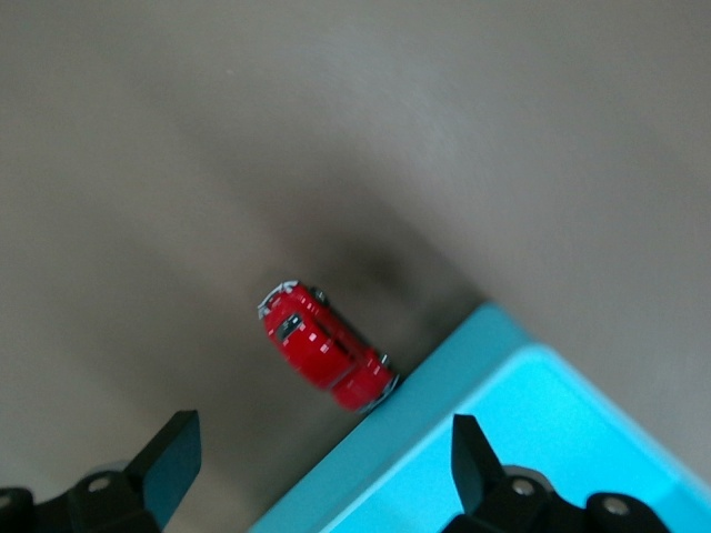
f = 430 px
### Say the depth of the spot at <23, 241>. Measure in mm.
324

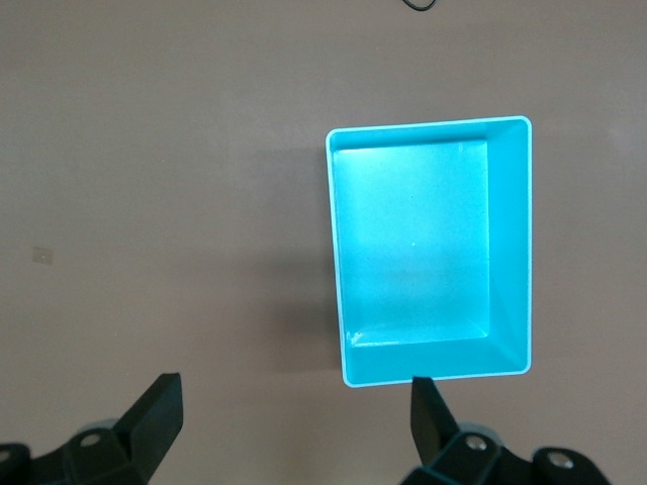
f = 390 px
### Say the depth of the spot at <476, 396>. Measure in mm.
607

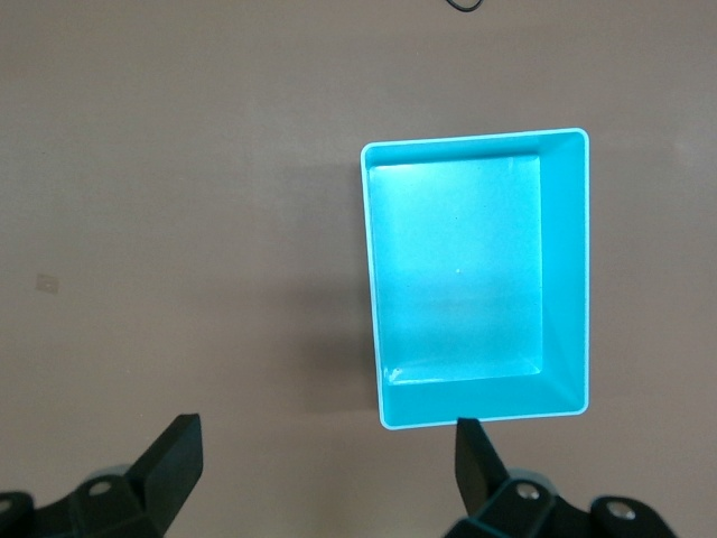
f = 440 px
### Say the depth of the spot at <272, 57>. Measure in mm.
535

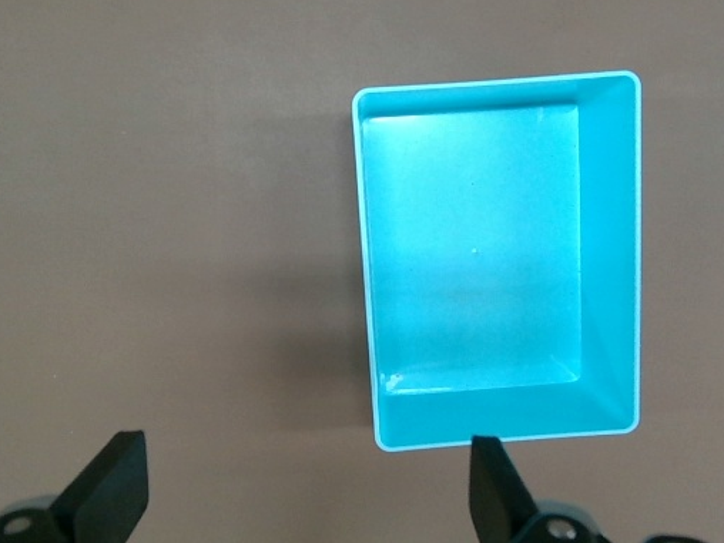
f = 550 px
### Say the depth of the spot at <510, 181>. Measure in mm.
565

